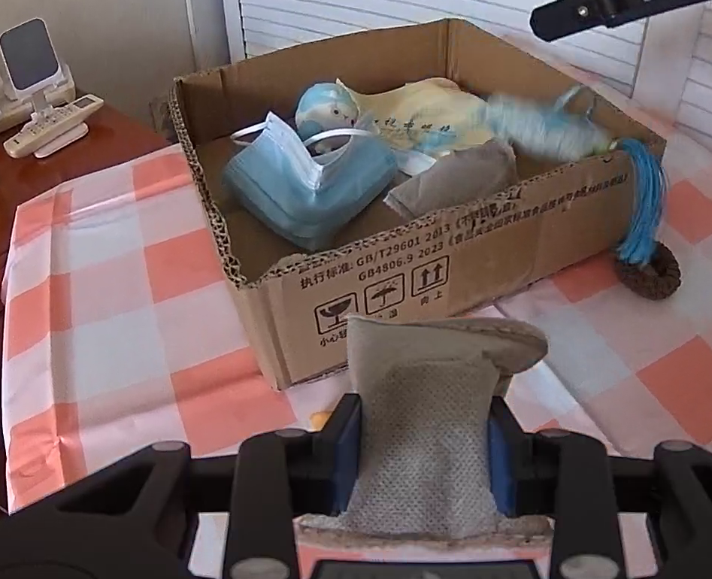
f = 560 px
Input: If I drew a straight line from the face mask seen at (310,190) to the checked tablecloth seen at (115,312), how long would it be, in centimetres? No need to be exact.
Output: 14 cm
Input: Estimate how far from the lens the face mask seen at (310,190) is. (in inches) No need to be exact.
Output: 11 in
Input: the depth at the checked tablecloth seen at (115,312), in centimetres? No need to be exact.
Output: 32 cm
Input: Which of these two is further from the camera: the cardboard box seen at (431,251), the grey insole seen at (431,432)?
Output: the cardboard box
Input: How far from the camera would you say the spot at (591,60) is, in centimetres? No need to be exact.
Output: 53 cm
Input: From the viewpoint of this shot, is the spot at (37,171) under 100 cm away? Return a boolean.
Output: true
